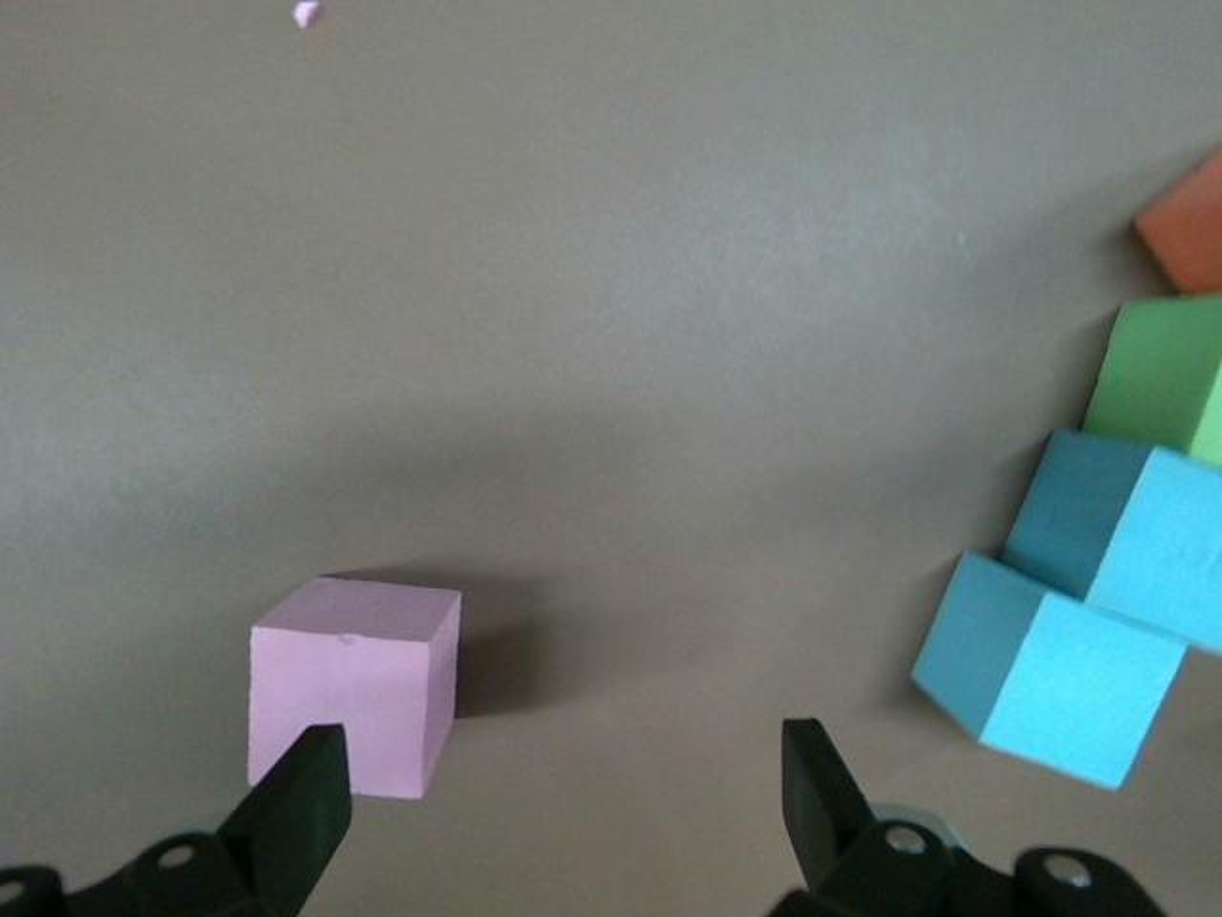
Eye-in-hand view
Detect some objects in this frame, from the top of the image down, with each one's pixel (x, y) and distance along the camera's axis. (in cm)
1. green foam cube: [1159, 375], 27.8 cm
2. blue foam cube: [1114, 524], 26.6 cm
3. small pink foam piece: [375, 660], 25.2 cm
4. blue foam cube: [1035, 673], 26.9 cm

